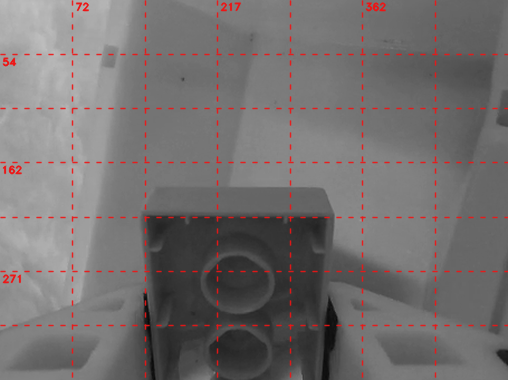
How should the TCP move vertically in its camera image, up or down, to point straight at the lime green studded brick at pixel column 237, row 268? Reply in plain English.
In the camera picture, the vertical way to aim at the lime green studded brick at pixel column 237, row 268 is up.
